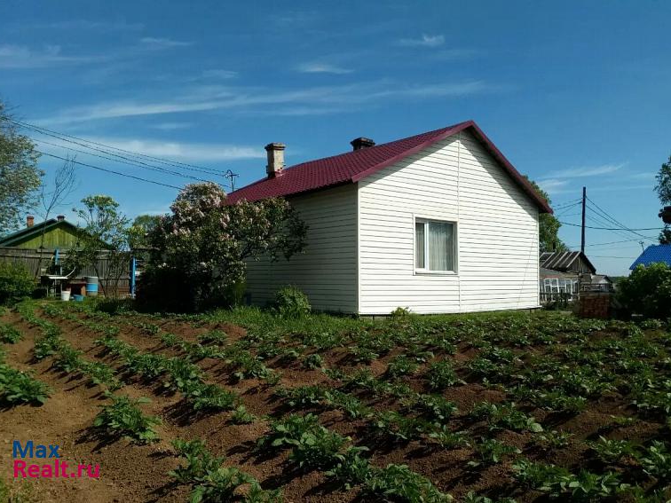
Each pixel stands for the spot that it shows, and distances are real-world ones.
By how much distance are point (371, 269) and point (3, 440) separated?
8.13 metres

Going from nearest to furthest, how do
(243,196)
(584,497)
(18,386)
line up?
(584,497) → (18,386) → (243,196)

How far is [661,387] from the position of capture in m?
5.37

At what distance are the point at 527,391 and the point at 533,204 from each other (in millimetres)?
12254

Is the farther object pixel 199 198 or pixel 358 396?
pixel 199 198

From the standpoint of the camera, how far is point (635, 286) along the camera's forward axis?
11.1 metres

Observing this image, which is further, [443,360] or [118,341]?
[118,341]

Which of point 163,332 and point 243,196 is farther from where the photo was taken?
point 243,196

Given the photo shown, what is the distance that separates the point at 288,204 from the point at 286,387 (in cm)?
744

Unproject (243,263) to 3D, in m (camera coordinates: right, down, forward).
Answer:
(-2.13, 0.29, 12.30)

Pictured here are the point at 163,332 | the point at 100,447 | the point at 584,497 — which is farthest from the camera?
the point at 163,332

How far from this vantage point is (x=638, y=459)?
3.76 metres

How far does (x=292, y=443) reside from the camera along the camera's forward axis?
4.42 m

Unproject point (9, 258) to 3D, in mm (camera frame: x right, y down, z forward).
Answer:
(-13611, 296, 22112)

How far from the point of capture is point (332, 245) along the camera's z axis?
1273 cm

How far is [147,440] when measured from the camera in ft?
16.2

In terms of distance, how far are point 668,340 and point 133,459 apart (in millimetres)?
6945

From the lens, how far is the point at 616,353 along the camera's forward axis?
22.5ft

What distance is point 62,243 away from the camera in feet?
119

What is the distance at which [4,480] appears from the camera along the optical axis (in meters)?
4.56

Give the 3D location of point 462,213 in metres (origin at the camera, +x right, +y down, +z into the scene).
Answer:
(3.42, -1.02, 14.30)

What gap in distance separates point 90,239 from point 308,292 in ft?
34.9

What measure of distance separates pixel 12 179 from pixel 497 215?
23.2 m
